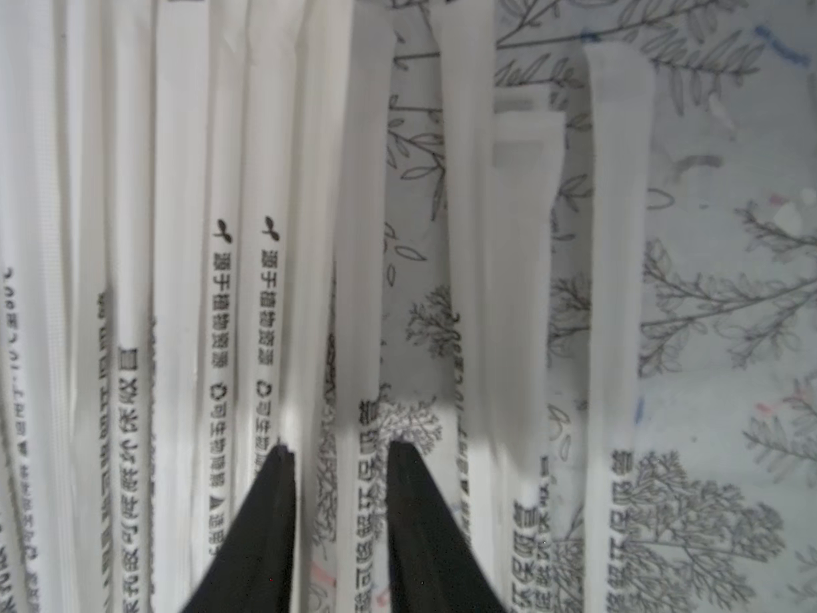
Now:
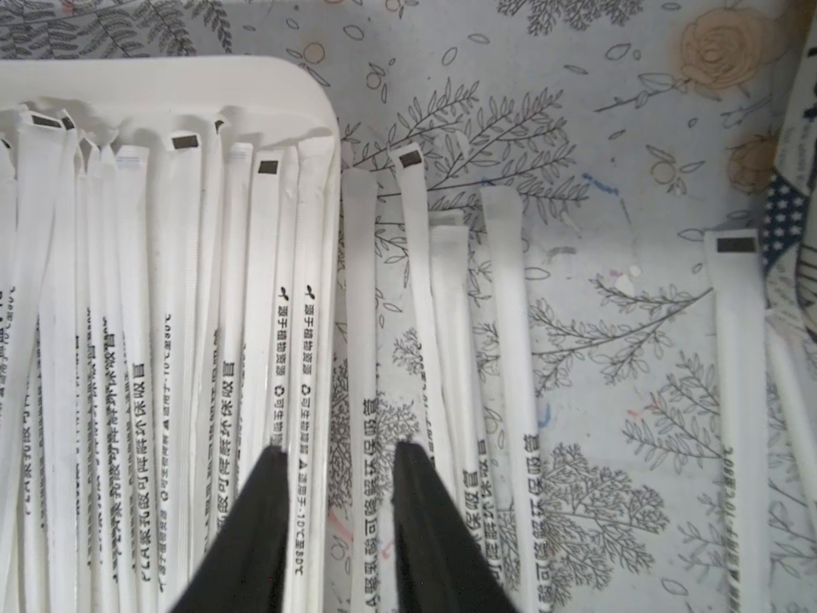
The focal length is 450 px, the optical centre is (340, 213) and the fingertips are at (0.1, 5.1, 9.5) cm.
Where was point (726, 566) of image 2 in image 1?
out of view
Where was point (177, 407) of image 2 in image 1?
[41, 420]
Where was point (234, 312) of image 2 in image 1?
[133, 262]
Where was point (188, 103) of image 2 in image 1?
out of view
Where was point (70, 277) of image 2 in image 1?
out of view
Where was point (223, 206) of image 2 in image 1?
[101, 65]
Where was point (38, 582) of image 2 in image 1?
out of view
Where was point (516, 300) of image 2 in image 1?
[628, 239]
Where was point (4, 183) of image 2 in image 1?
out of view
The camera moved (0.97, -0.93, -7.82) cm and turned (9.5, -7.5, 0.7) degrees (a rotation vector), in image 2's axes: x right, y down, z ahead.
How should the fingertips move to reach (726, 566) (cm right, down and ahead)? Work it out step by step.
In image 1: out of view, so can't triangulate
Depth by eye ≈ 16.1 cm
Right of the camera ≈ 13.9 cm
Down from the camera ≈ 11.9 cm
From the fingertips = (right, down, depth) - fingertips = (13.9, 11.9, 16.1) - (0.1, 5.1, 9.5) = (13.8, 6.8, 6.6) cm
Between the fingers? no
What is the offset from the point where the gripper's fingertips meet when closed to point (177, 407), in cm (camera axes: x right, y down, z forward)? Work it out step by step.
In image 1: (41, 420)
Lens distortion: small
With the camera's turn undone = (41, 420) rotated by (-9.5, 7.5, -0.7) degrees = (100, 501)
Shift in y = 501 - 407 = 94 px
Pixels from centre = 501 - 213 = 288 px
Depth = (focal length * move down - pixels from centre * move ahead) / shift = (450 * (-0.93) - 288 * (-7.82)) / 94 = (-418.5 - (-2252.16)) / 94 = 1833.66 / 94 = 19.5 cm
Right of the camera ≈ -7.1 cm
Down from the camera ≈ 7.9 cm
From the fingertips = (right, down, depth) - fingertips = (-7.1, 7.9, 19.5) - (0.1, 5.1, 9.5) = (-7.2, 2.8, 10.0) cm
Between the fingers? no
